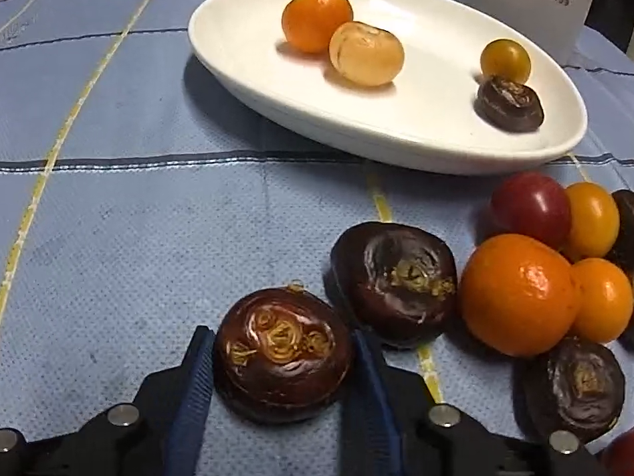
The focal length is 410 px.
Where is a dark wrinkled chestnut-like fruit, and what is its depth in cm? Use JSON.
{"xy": [282, 347], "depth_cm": 11.0}
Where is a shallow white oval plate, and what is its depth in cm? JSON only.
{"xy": [420, 123], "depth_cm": 21.2}
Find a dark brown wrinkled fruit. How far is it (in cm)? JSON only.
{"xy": [576, 386], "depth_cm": 10.4}
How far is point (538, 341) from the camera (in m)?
0.111
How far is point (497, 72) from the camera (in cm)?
23.4
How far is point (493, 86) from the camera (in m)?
0.209
